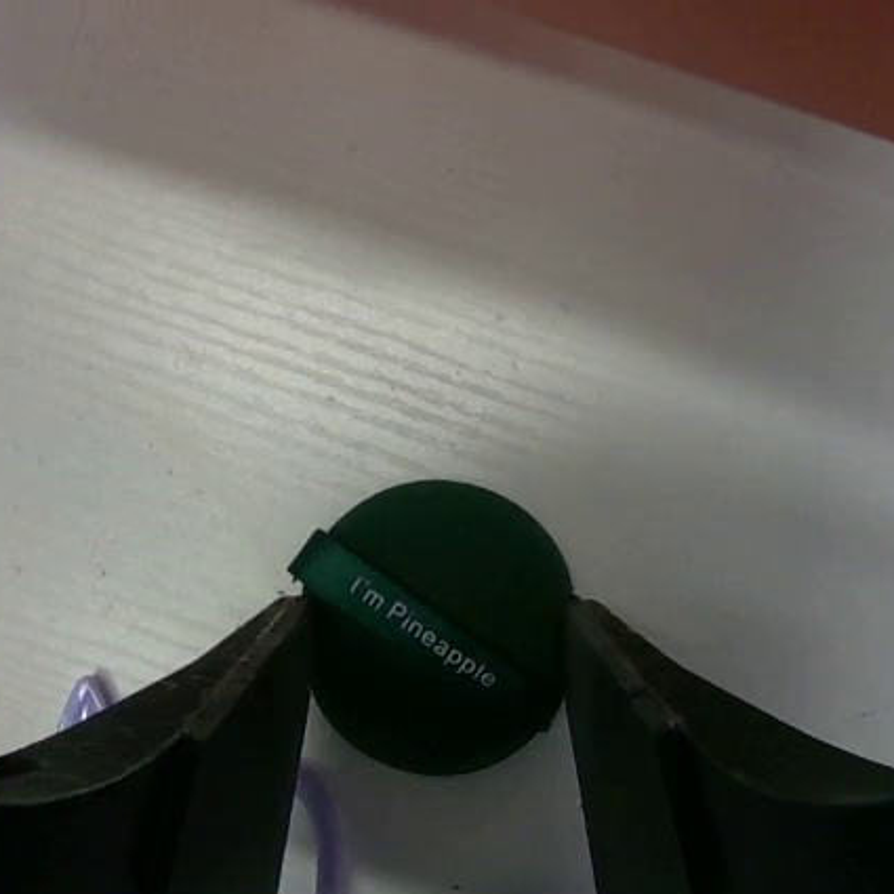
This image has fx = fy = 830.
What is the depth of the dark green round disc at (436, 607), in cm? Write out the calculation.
Actual span ≈ 5.4 cm
Endpoints: (411, 482), (470, 773)
Apparent span = √((470 - 411)² + (773 - 482)²) = 297 px
Depth = focal length · actual span / apparent span = 830 · 5.4 / 297 = 15.1 cm
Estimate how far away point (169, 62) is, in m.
0.155
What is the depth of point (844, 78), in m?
0.148
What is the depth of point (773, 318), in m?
0.150
